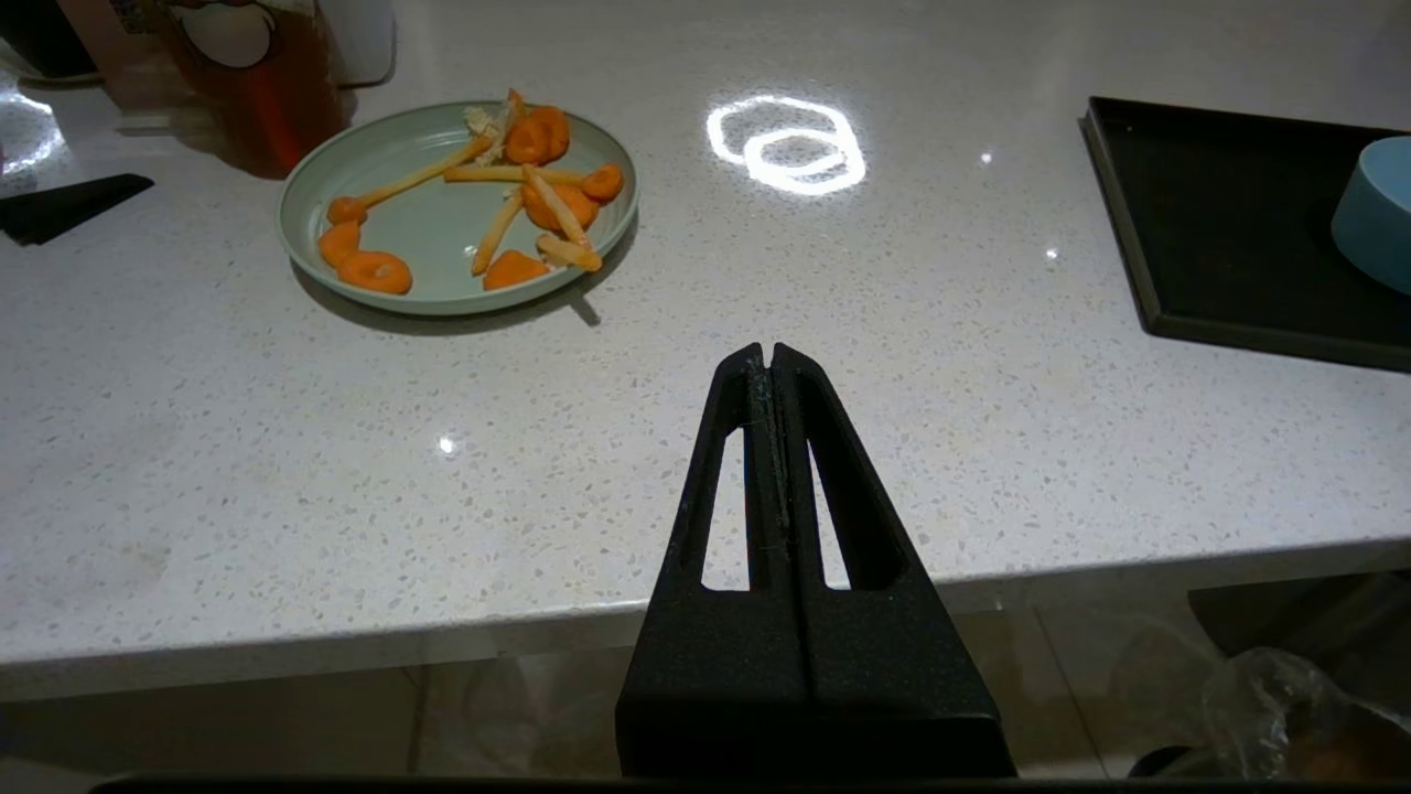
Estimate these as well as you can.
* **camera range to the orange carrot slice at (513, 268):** 382 mm
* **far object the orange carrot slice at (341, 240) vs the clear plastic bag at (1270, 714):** The clear plastic bag
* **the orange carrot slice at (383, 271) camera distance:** 378 mm
